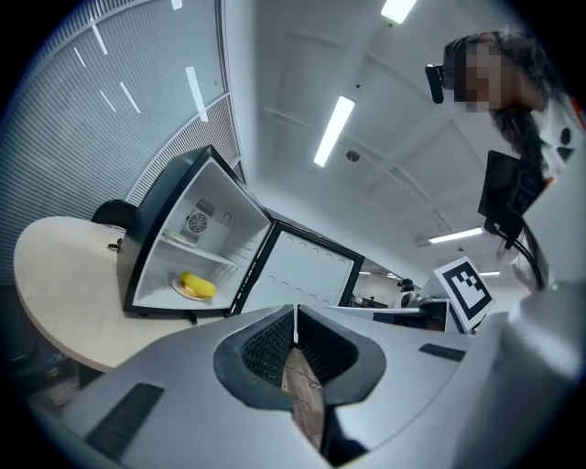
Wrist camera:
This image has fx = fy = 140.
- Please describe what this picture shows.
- A wide-angle view past a gripper shows an open mini-fridge-like cabinet holding a yellow item, with a person at the upper right in a room with bright ceiling lights.
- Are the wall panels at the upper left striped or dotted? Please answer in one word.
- Striped
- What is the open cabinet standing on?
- The open cabinet is standing on a light-coloured table with a rounded edge.
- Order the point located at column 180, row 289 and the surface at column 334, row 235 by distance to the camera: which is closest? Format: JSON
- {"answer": "point located at column 180, row 289"}
